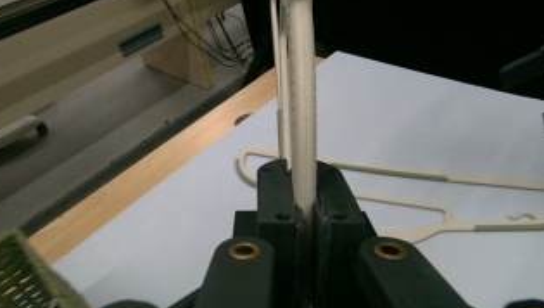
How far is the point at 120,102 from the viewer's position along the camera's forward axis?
1891mm

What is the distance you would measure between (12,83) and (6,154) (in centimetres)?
59.4

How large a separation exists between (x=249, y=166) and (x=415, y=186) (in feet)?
0.723

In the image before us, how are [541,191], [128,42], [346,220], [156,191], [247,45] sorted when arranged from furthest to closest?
[247,45]
[128,42]
[156,191]
[541,191]
[346,220]

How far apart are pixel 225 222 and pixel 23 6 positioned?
115.5cm

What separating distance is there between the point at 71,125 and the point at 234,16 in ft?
3.537

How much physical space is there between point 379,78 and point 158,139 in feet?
3.875

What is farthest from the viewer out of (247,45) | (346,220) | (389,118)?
(247,45)

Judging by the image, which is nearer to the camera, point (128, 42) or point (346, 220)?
point (346, 220)

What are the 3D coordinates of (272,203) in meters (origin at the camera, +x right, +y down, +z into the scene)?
(0.000, 0.011, 0.086)

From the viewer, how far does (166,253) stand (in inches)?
17.16

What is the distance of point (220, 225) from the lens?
1.501ft

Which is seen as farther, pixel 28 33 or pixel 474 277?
pixel 28 33

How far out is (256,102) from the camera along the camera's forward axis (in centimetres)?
68.7

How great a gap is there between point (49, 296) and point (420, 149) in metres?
0.486

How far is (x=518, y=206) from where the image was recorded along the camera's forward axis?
0.429 m

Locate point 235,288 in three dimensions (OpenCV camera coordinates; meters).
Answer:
(-0.006, 0.022, 0.061)

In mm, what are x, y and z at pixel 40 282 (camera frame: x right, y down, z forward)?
(-236, 131, 365)

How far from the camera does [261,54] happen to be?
159.4cm

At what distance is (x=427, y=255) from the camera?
0.397 meters

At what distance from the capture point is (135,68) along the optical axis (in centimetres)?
216.8

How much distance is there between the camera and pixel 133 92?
195.3 centimetres

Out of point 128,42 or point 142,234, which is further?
point 128,42
